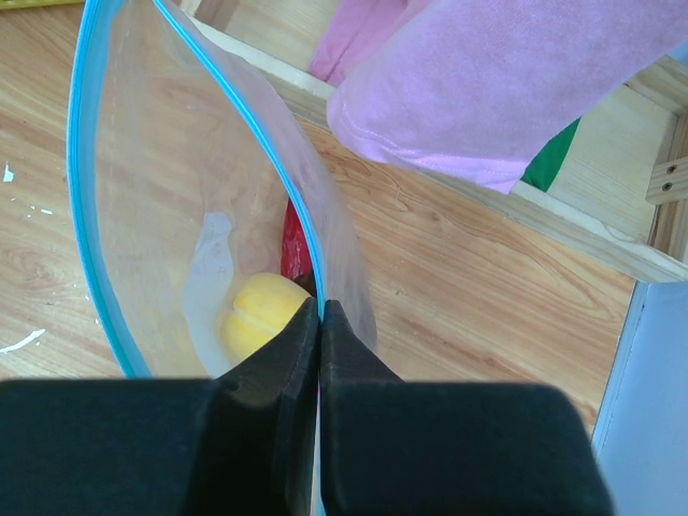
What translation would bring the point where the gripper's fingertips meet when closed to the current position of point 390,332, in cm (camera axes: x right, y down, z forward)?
(5.5, 5.6, 26.0)

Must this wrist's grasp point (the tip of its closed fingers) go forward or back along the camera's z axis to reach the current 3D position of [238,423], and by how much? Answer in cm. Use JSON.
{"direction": "back", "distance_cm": 10.8}

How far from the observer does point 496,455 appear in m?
0.030

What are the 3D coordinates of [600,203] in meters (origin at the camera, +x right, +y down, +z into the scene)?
(0.302, -0.060, 0.482)

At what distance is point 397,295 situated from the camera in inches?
16.32

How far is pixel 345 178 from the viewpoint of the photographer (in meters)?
0.413

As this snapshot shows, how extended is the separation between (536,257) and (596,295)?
8.8 centimetres

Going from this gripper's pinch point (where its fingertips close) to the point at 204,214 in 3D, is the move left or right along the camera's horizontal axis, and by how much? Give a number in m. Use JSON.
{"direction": "left", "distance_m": 0.076}

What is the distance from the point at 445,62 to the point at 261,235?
0.151 m

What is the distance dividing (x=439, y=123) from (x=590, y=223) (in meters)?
0.313

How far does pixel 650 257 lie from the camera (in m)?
0.432

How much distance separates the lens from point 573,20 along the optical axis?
12.3cm

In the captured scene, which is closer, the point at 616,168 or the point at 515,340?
the point at 515,340

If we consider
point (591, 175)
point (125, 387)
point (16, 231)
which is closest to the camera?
point (125, 387)

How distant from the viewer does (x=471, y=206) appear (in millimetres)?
444

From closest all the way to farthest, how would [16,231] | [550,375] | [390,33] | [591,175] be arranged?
[16,231]
[390,33]
[550,375]
[591,175]

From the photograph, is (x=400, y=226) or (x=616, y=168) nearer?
(x=400, y=226)

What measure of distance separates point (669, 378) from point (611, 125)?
0.303 metres

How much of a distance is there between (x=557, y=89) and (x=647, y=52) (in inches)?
1.13

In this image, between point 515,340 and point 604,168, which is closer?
point 515,340

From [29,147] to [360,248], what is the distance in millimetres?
300

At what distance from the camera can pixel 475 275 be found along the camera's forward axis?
0.438 metres

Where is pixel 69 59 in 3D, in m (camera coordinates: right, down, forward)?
(-0.238, -0.171, 0.362)

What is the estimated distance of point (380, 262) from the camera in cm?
41.4

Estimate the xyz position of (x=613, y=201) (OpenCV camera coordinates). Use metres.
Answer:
(0.320, -0.063, 0.486)

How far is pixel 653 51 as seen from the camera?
0.425ft

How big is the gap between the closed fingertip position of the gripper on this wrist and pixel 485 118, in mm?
106
